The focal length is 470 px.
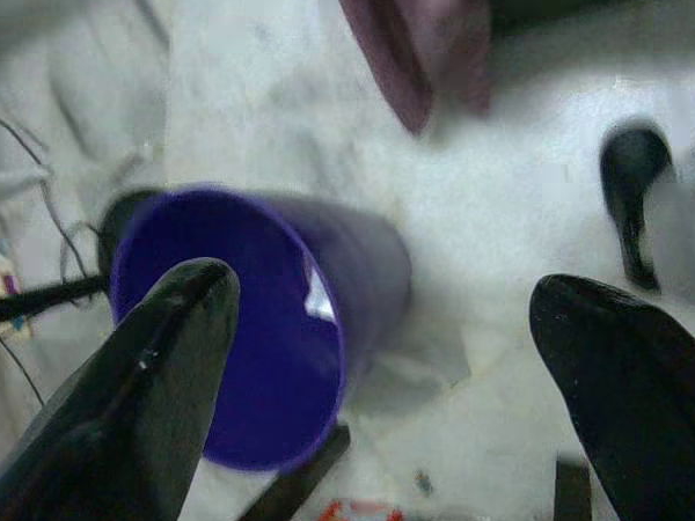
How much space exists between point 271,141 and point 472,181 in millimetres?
311

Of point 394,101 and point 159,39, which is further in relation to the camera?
point 159,39

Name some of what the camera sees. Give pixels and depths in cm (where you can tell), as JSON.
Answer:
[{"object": "purple bin", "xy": [265, 316]}, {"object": "floor", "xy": [497, 258], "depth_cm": 60.2}]

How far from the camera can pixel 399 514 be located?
0.70m

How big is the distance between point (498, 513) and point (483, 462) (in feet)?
0.23

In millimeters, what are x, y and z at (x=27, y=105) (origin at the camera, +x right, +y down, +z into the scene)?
(-702, -340, 1059)

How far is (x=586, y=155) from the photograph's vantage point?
540 millimetres

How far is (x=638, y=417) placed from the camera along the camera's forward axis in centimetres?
6.7

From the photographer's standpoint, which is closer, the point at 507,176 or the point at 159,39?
the point at 507,176

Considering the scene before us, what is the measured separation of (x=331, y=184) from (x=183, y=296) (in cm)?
61.4

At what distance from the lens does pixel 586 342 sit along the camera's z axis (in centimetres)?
8.1

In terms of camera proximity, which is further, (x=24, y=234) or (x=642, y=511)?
(x=24, y=234)

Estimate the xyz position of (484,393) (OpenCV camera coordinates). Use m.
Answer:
(0.184, 0.177, 0.633)

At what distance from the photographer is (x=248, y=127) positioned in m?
0.74

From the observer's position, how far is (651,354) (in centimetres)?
6.6

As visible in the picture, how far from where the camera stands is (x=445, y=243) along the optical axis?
63.0 centimetres

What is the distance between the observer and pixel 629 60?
0.51 metres

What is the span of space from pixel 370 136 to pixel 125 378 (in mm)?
618
